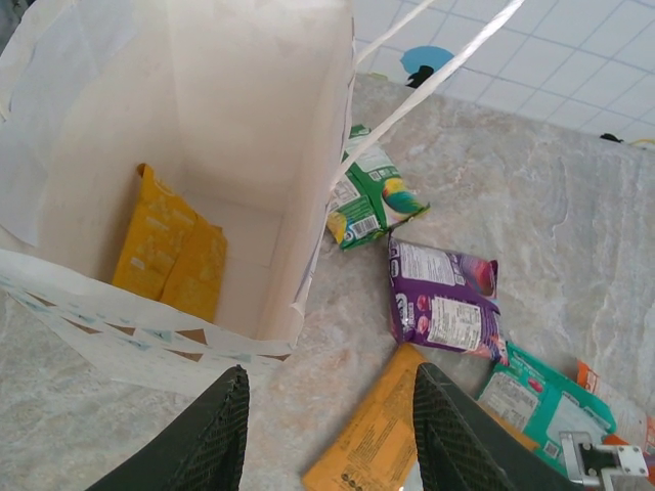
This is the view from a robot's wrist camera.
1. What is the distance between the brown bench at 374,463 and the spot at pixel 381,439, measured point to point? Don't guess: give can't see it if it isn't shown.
can't see it
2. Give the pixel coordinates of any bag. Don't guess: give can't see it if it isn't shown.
256,123
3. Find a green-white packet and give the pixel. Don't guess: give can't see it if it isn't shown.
369,199
